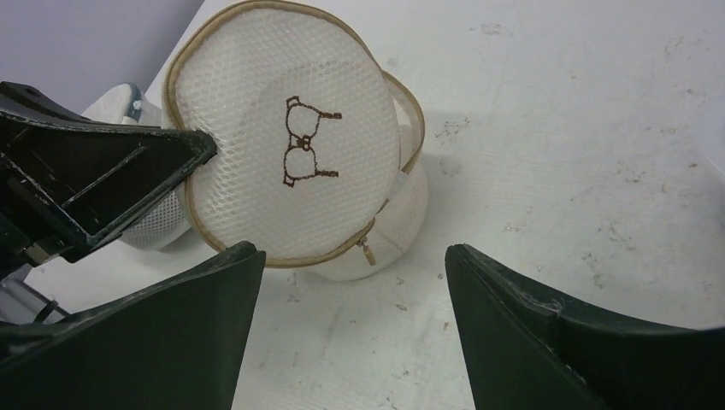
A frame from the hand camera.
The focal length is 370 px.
Which is closer: the point at (349,313), the point at (147,235)?
(1) the point at (147,235) (2) the point at (349,313)

2

Say whether the point at (386,190) is located less than 560mm from the camera that shot this.
(1) Yes (2) No

1

need distance the point at (267,248) to the point at (147,235)
(1) 125mm (2) 60mm (3) 554mm (4) 264mm

4

Which has the lower depth value, the point at (63,278) or the point at (267,248)?
(1) the point at (267,248) (2) the point at (63,278)

1

how far the point at (386,190) from the point at (63,278)
(1) 943mm (2) 315mm (3) 545mm (4) 1631mm

3

Compare the depth of the point at (612,84) and the point at (80,26). Which is farther?
(1) the point at (80,26) (2) the point at (612,84)

1

